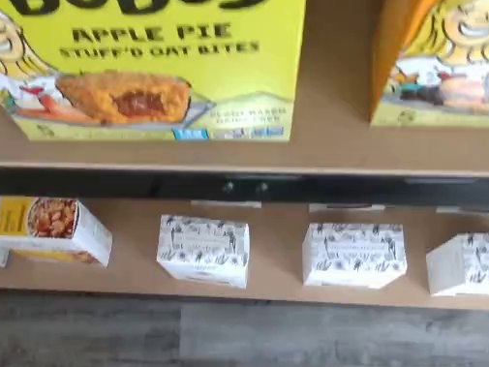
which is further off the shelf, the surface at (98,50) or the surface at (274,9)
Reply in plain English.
It's the surface at (274,9).
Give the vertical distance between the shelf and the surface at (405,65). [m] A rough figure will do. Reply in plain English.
It's 0.07 meters up.
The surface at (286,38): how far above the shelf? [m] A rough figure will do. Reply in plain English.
It's 0.10 meters up.
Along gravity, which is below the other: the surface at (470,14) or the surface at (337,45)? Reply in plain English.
The surface at (337,45) is lower.
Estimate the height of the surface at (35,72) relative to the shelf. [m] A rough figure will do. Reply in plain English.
It's 0.08 meters up.
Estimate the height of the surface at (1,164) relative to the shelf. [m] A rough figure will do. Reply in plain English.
It's 0.00 meters up.
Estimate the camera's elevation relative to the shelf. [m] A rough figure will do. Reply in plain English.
The camera is at 0.32 meters.
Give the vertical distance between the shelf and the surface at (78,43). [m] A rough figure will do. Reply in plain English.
It's 0.10 meters up.
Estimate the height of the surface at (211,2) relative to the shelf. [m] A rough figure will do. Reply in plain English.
Its height is 0.12 meters.
